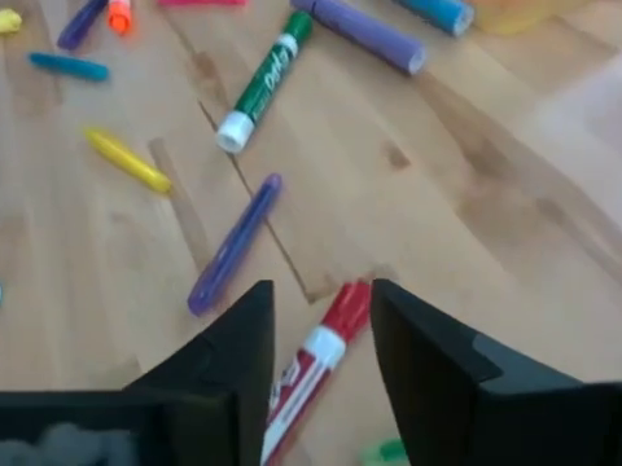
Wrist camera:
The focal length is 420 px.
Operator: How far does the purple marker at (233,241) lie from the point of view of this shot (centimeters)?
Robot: 22.1 centimeters
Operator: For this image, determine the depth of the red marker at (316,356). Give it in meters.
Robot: 0.182 meters
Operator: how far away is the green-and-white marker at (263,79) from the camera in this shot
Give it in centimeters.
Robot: 26.4 centimeters
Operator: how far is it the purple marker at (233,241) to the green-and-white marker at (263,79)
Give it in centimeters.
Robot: 11.1 centimeters
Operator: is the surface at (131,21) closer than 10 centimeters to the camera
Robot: No
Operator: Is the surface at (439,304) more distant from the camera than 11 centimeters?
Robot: Yes
